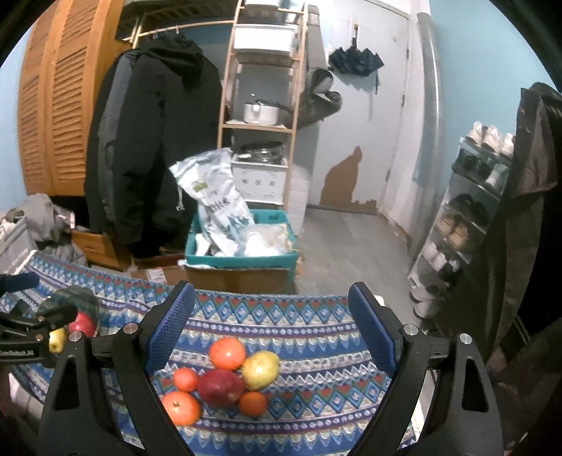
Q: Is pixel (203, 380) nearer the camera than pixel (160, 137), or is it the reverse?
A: pixel (203, 380)
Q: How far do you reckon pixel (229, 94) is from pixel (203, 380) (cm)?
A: 112.9 cm
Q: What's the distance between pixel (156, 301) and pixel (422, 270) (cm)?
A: 130.8 cm
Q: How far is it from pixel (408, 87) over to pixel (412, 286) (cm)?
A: 153.0 cm
